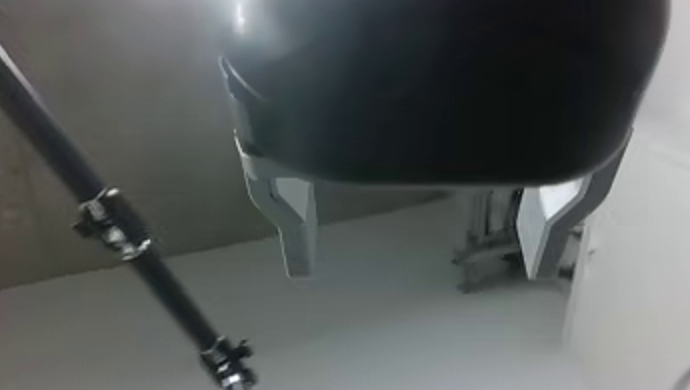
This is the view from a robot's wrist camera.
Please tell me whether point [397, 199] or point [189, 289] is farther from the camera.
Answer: Point [397, 199].
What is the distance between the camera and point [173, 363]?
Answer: 183 cm.
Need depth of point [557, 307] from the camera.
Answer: 203 cm.
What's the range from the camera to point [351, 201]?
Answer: 269 cm.
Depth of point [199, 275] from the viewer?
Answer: 230 cm.
